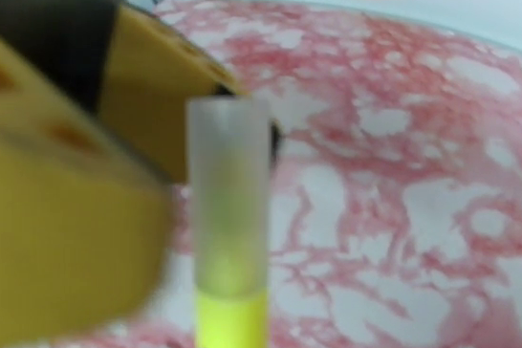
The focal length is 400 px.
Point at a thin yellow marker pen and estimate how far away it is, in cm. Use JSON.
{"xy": [228, 128], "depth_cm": 6.6}
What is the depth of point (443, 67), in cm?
34.8
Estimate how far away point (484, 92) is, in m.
0.315
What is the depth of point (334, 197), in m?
0.314
